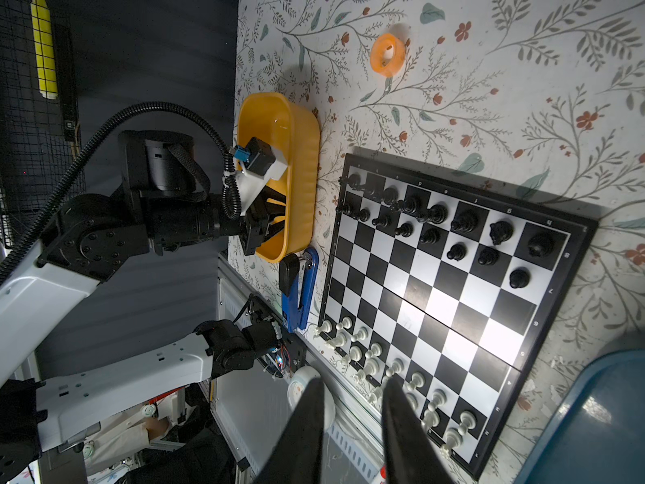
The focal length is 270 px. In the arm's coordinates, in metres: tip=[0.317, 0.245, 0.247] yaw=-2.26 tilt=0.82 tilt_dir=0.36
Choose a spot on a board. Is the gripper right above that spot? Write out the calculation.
Board: at (445, 315)
Spot straight below the gripper: (508, 279)
Gap right in the picture ~ -0.064 m
Gap up in the picture ~ -0.051 m
Picture right, in the arm's axes = (cos(yaw), sin(yaw)) = (cos(-2.26), sin(-2.26)) = (-0.636, -0.772)
Picture up, in the arm's axes = (-sin(yaw), cos(yaw)) = (0.772, -0.636)
Move = gap right * picture right + gap up * picture up = -0.064 * (-0.636, -0.772) + (-0.051) * (0.772, -0.636) = (0.001, 0.082) m
Goal = tip + move = (0.317, 0.245) + (0.001, 0.082) = (0.318, 0.327) m
Length of the move = sqrt(0.001**2 + 0.082**2) = 0.082 m
Lined up (within 0.02 m)? 0.082 >= 0.02, so no
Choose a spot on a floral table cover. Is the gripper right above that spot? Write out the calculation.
Floral table cover: at (593, 102)
Spot straight below the gripper: (508, 279)
Gap right in the picture ~ 0.050 m
Gap up in the picture ~ 0.138 m
Picture right, in the arm's axes = (cos(yaw), sin(yaw)) = (cos(-2.26), sin(-2.26)) = (-0.636, -0.772)
Picture up, in the arm's axes = (-sin(yaw), cos(yaw)) = (0.772, -0.636)
Move = gap right * picture right + gap up * picture up = 0.050 * (-0.636, -0.772) + 0.138 * (0.772, -0.636) = (0.075, -0.126) m
Goal = tip + move = (0.317, 0.245) + (0.075, -0.126) = (0.392, 0.119) m
Length of the move = sqrt(0.075**2 + (-0.126)**2) = 0.147 m
Lined up (within 0.02 m)? 0.147 >= 0.02, so no
